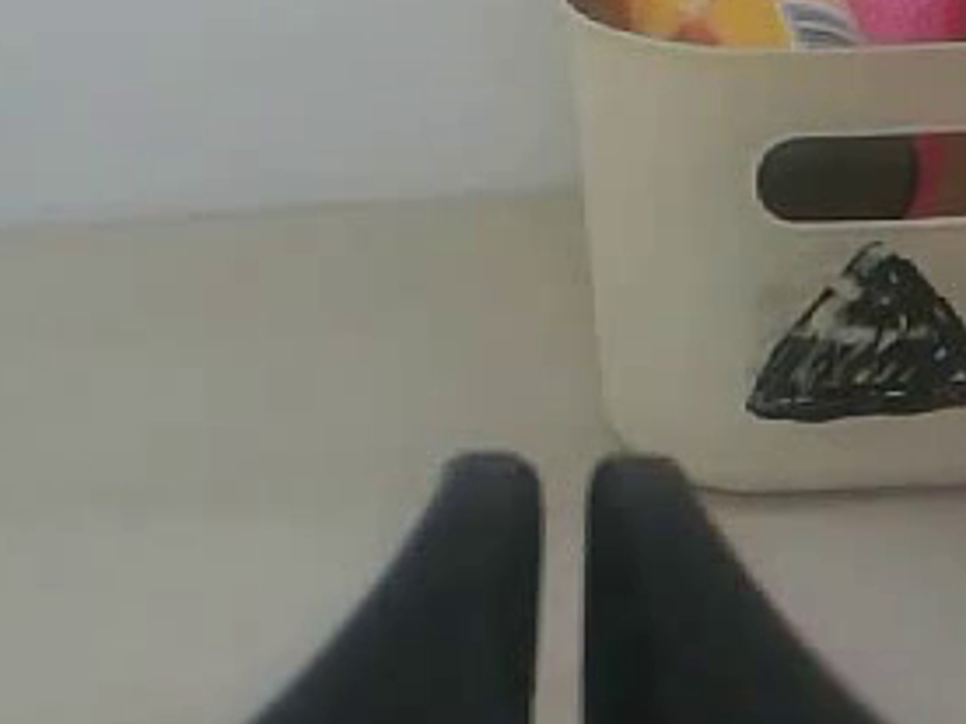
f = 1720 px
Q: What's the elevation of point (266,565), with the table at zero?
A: 0.0 centimeters
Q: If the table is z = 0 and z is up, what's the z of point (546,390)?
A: 0.0 centimeters
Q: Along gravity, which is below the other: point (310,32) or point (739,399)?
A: point (739,399)
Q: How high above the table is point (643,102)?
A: 12.7 centimeters
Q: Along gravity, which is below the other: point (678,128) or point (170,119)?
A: point (170,119)
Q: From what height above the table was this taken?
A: 28.6 centimeters
